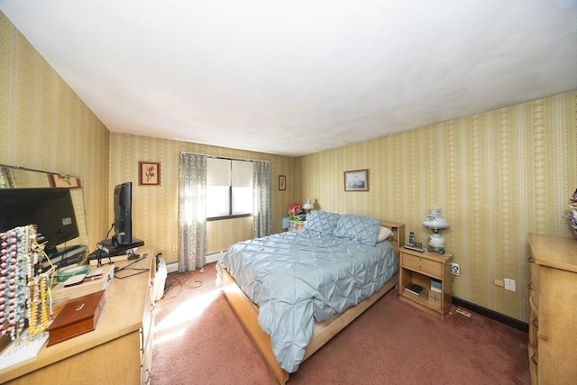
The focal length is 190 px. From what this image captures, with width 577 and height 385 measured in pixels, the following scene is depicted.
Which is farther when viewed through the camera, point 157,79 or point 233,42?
point 157,79

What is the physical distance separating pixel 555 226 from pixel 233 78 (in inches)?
127

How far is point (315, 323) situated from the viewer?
1670 mm

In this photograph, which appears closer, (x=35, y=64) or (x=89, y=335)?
(x=89, y=335)

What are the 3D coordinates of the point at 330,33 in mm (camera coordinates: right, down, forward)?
(239, -906, 1061)

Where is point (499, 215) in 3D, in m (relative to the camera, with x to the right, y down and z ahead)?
(2.34, 0.26, 2.05)

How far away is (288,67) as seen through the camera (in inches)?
52.7

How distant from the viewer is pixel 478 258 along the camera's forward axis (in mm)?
2180

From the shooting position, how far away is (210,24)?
1.00 metres

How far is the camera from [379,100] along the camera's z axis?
183cm

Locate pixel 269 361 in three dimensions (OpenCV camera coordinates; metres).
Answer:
(-0.16, 1.39, 1.53)

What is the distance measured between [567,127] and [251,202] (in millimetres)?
4291

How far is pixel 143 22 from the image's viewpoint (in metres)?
0.98

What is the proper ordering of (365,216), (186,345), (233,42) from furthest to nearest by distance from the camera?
(365,216)
(186,345)
(233,42)

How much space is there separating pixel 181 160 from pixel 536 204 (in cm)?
463

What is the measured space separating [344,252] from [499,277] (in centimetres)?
168

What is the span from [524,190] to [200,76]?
129 inches

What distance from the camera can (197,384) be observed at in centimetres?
142

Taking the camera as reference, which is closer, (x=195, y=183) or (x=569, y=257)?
(x=569, y=257)

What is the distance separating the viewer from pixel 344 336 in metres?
1.87

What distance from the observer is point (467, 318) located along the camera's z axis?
6.86ft

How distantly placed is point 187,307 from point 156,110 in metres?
2.37

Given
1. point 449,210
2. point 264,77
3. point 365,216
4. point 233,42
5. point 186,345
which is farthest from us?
point 365,216
